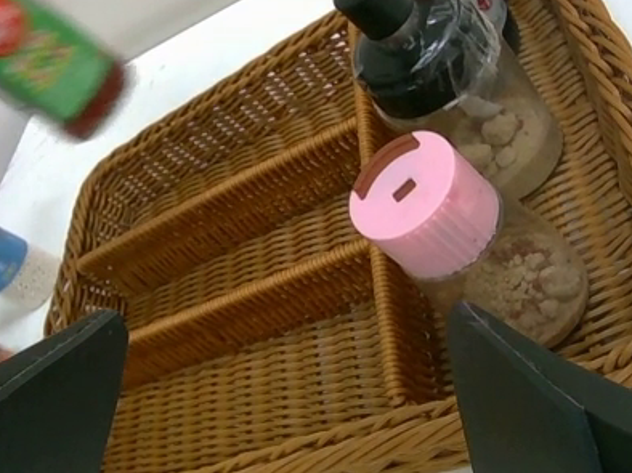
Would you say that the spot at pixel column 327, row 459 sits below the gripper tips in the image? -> yes
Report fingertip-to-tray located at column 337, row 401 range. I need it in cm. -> 20.2
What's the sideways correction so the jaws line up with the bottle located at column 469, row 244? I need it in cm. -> right: 6.4
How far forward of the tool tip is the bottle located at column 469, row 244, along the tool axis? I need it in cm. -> 6.2
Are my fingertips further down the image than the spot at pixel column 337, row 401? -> no
